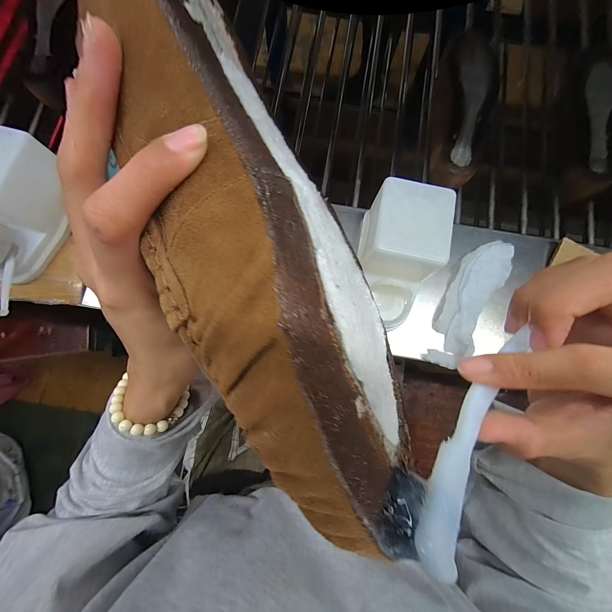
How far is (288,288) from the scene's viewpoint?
3.10 inches

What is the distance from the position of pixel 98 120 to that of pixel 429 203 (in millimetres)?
342

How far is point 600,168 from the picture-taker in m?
0.46

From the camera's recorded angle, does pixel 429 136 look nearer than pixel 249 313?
No

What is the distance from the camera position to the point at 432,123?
0.51 meters

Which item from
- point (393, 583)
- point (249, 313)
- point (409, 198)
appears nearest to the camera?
point (249, 313)

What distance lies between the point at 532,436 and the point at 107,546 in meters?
0.27

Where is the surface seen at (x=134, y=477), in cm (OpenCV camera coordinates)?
(-13.7, 13.7, 21.0)

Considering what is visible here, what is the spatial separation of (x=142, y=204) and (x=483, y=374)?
0.15m

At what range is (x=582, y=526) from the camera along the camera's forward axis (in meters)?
0.18

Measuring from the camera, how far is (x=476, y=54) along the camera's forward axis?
1.526ft

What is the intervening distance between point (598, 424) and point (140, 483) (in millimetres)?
300

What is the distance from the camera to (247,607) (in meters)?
0.16

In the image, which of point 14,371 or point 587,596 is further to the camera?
point 14,371

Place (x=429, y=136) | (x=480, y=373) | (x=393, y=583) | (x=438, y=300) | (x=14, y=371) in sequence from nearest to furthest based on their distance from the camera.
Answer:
(x=480, y=373), (x=393, y=583), (x=438, y=300), (x=429, y=136), (x=14, y=371)

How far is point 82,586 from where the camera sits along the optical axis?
16.9cm

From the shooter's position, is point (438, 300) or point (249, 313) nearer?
point (249, 313)

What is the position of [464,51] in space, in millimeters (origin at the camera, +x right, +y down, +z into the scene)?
(279, -447, 463)

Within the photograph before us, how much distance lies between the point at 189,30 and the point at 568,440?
0.24 m

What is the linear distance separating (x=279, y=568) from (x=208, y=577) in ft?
0.16

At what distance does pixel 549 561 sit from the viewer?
8.21 inches

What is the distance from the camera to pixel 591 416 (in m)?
0.12

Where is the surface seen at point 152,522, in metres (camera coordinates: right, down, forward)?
(-0.131, 0.183, 0.224)
